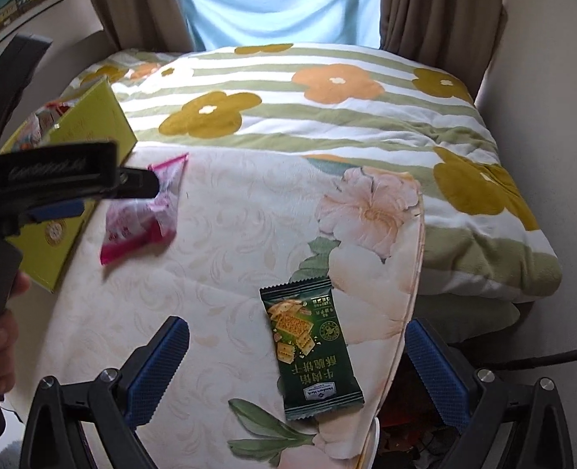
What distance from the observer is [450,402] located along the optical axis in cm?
6.1

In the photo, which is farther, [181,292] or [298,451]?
[181,292]

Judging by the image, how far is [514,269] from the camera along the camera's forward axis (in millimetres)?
288

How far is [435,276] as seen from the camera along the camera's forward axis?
34.4 cm

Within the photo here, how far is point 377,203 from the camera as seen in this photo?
22.4cm

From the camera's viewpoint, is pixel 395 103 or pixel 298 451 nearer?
pixel 298 451

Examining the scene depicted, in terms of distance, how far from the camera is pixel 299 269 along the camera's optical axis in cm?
19.8

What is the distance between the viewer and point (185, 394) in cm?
15.2

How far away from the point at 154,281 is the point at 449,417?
22.6cm

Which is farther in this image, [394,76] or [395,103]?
[394,76]

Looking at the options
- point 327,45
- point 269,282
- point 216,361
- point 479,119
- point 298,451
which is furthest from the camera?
point 327,45

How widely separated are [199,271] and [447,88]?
0.926 metres

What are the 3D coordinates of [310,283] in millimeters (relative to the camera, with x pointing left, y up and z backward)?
(-16, -35, -186)

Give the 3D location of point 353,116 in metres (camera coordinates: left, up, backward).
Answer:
(-0.163, 0.304, -0.599)

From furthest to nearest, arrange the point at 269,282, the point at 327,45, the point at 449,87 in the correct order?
the point at 327,45 → the point at 449,87 → the point at 269,282

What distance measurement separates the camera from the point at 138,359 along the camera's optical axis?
0.242 feet

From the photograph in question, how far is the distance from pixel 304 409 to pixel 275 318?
0.066m

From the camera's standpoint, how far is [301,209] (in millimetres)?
228

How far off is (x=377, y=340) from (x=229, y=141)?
0.556m

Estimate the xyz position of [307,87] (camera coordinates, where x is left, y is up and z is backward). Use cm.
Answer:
(-5.3, 43.8, -68.1)

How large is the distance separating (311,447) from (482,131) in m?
0.779

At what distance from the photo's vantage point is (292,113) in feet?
2.036

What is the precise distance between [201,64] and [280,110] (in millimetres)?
562
